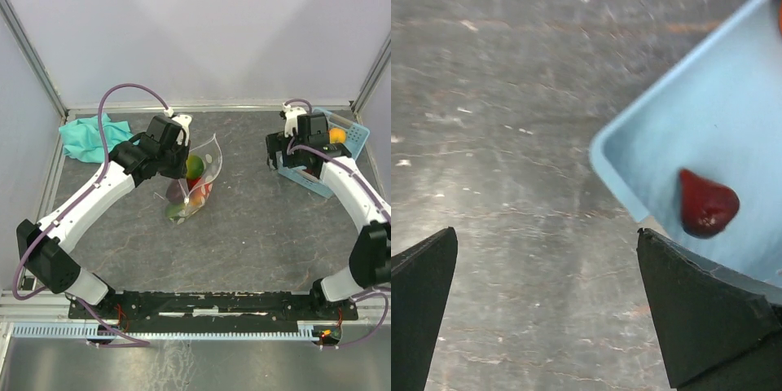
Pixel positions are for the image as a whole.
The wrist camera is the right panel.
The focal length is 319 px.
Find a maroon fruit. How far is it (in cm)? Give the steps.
Pixel: (706, 205)
Endpoints: (690, 234), (712, 182)
Size in the image = sqrt((712 - 690)^2 + (234 - 182)^2) = 56 px
Actual size ≈ 4.9 cm
Distance from the camera = focal length * actual size / size in the image = 319 * 4.9 / 56 = 27.9 cm
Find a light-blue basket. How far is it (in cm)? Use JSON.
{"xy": [672, 122], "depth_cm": 29.2}
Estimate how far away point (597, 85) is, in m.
0.293
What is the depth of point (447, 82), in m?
0.296
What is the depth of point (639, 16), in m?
0.287
